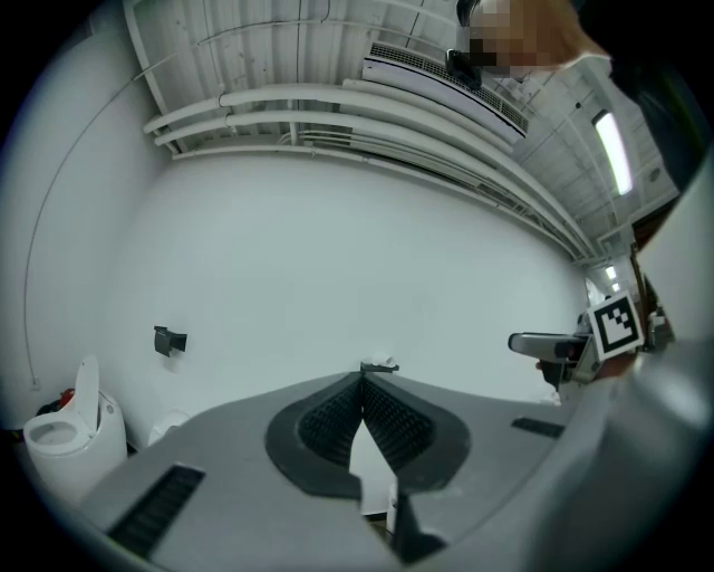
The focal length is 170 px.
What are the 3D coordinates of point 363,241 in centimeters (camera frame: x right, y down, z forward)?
(3.5, -25.3, 94.6)

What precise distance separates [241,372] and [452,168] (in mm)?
1920

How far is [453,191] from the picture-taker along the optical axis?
1.266m

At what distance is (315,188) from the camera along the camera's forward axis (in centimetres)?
101.0

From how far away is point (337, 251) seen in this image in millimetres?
901

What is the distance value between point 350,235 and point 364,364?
0.694 metres

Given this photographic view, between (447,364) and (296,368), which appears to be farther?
(447,364)

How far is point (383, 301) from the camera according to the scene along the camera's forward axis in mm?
864

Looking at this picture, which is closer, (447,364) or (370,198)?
(447,364)

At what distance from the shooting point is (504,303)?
3.359 feet

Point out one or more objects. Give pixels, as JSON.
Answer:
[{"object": "holder", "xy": [380, 369]}]

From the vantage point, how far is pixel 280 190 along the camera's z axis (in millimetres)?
963

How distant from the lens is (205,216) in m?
0.825

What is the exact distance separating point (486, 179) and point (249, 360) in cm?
206.1

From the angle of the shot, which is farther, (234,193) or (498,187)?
(498,187)

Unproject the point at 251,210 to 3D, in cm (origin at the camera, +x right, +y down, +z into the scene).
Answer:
(-65.1, -46.6, 88.8)

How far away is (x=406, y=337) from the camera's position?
82.9 cm

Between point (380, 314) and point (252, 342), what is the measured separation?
2.103 ft
